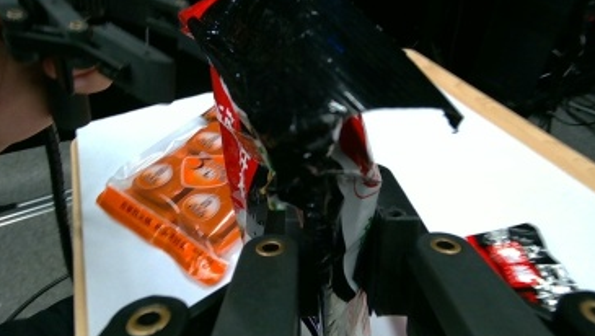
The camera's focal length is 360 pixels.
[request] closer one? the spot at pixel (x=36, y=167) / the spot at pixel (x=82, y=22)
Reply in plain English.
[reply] The spot at pixel (x=82, y=22), I think.
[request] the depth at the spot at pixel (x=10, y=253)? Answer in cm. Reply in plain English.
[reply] The spot at pixel (x=10, y=253) sits about 113.9 cm away.
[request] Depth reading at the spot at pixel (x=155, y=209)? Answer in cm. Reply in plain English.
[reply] Roughly 35.5 cm.
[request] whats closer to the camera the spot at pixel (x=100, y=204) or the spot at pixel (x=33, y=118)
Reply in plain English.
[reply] The spot at pixel (x=33, y=118), by the look of it.
